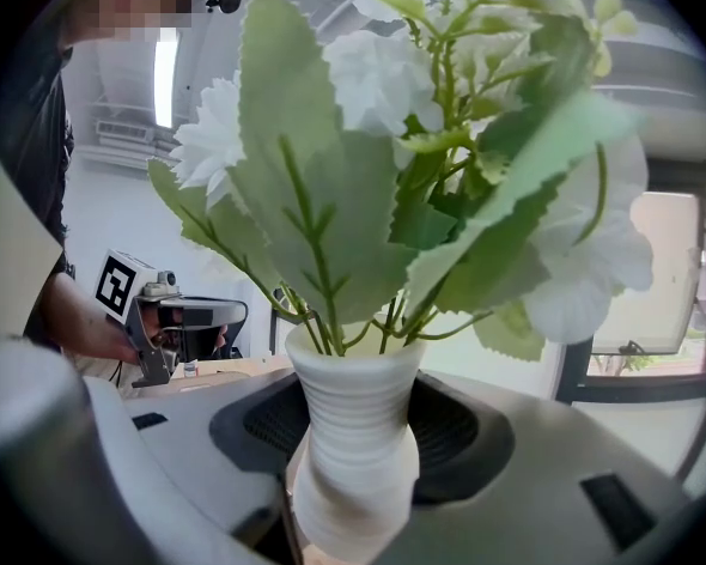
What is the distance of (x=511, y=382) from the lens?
0.544 meters

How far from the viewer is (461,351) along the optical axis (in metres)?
0.723

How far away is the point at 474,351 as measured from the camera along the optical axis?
68.2 centimetres

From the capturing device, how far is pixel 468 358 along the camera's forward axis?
69.4 centimetres

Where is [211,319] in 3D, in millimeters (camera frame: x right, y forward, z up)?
(-171, 187, -44)

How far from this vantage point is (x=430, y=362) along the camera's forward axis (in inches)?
32.32

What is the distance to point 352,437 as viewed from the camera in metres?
0.076

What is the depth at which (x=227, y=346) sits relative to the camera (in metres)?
1.388

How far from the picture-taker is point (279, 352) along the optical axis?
207.7 cm

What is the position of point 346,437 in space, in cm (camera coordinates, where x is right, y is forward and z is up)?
(-0.4, 7.6, -7.9)

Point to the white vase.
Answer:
(350, 448)
